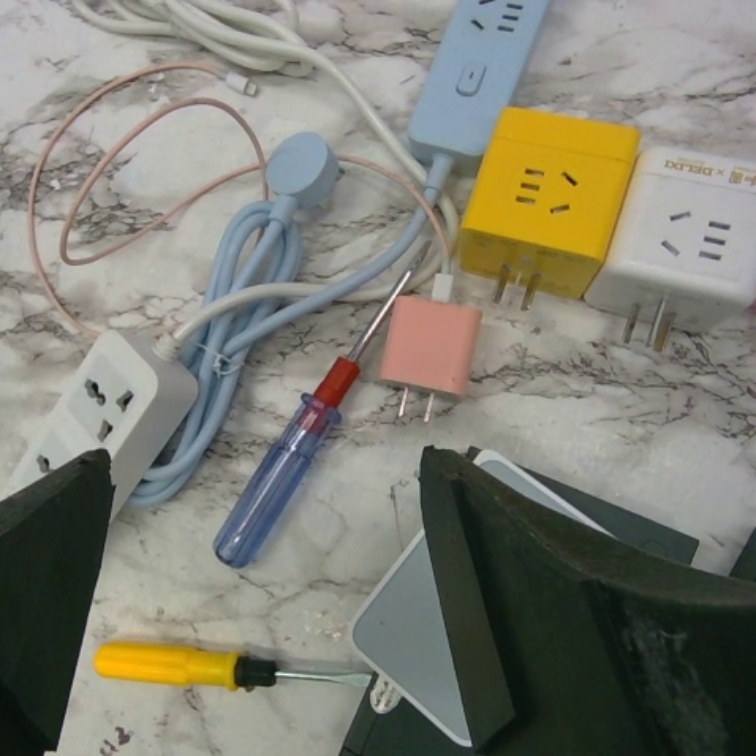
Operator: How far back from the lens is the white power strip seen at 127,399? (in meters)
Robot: 0.301 meters
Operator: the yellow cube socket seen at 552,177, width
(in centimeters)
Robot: 5.8 centimeters
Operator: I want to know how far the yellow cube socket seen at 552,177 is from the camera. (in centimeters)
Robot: 25.7 centimeters
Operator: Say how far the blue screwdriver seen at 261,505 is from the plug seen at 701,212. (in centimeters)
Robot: 22.9 centimeters
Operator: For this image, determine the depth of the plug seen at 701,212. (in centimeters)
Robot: 24.1 centimeters
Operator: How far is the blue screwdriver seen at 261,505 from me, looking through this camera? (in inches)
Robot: 12.2 inches
